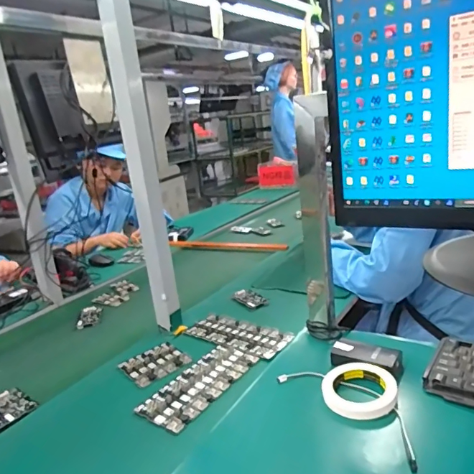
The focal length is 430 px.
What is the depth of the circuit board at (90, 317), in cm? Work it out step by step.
Edges: (76, 328), (101, 308)
Real size ≈ 8.4 cm
Apparent size = √((101 − 76)² + (328 − 308)²) = 32 px
Distance = focal length × real size ÷ apparent size = 430 × 8.4 ÷ 32 = 112.9 cm
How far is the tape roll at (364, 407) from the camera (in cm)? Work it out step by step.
Edges: (321, 391), (398, 391)
Real size ≈ 11.5 cm
Apparent size = 398 − 321 = 77 px
Distance = focal length × real size ÷ apparent size = 430 × 11.5 ÷ 77 = 64.2 cm
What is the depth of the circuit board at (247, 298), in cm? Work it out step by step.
Edges: (235, 291), (264, 305)
Real size ≈ 7.9 cm
Apparent size = √((264 − 235)² + (305 − 291)²) = 32 px
Distance = focal length × real size ÷ apparent size = 430 × 7.9 ÷ 32 = 106.2 cm
